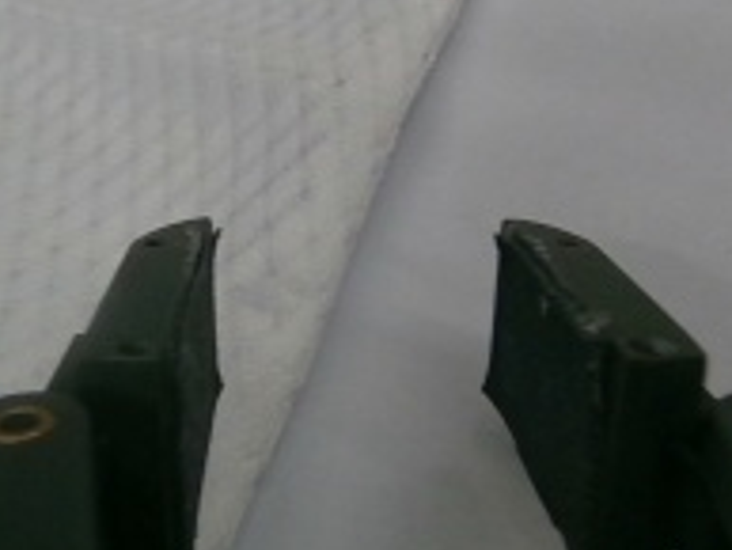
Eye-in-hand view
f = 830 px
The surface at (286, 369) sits 5.7 in from the camera.
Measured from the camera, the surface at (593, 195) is 5.9 in away.
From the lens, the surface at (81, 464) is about 2.5 in away.
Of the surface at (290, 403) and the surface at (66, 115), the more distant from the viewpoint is the surface at (66, 115).
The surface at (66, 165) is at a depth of 6.8 in.
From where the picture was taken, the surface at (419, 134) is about 6.4 in away.
